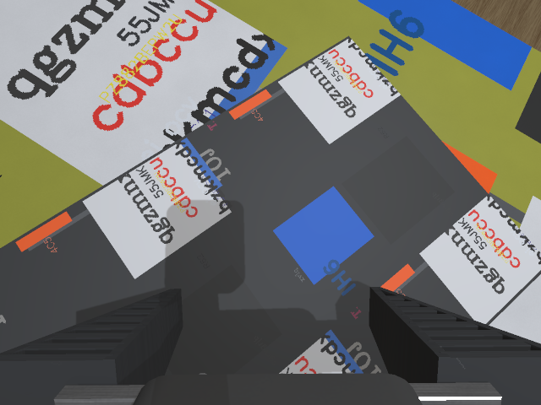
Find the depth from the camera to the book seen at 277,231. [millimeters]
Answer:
Its depth is about 187 millimeters.
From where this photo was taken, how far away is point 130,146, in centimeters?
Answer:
Approximately 21.1 centimeters.
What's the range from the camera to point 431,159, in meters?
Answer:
Depth: 0.207 meters.
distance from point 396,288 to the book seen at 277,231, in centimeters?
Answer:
Best guess: 6.5 centimeters.
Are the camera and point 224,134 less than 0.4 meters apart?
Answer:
yes
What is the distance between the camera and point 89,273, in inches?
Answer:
6.8 inches.
